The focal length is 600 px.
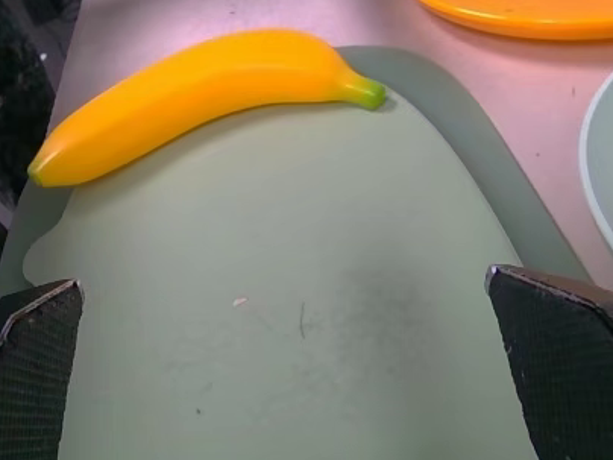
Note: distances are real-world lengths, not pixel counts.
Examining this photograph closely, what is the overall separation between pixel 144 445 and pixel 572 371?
0.138m

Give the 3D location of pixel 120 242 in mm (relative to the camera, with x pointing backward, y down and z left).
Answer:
(-243, 5, 78)

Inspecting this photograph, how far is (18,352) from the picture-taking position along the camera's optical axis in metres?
0.069

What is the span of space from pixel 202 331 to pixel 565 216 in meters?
0.130

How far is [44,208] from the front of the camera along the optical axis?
0.266 metres

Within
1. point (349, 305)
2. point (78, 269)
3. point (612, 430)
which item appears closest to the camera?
point (612, 430)

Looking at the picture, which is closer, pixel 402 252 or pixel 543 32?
pixel 402 252

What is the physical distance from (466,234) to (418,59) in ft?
0.372

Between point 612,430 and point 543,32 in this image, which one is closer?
point 612,430

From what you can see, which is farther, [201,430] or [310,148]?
[310,148]

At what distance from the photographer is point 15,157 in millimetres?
814

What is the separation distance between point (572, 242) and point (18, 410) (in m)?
0.185

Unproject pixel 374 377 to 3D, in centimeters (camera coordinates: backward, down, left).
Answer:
(-18.2, 4.4, -2.0)

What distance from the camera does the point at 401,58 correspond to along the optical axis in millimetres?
294

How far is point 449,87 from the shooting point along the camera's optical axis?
0.896ft

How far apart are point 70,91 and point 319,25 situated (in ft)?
0.495

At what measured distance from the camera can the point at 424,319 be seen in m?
0.193

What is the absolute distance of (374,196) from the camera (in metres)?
0.233

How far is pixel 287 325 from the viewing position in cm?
20.0

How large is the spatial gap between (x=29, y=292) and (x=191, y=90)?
0.630ft

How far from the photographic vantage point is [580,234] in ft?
0.685

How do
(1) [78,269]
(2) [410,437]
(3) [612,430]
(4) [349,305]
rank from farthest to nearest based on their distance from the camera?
(1) [78,269], (4) [349,305], (2) [410,437], (3) [612,430]

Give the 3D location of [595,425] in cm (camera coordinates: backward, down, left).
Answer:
(-7.6, 2.4, -3.5)
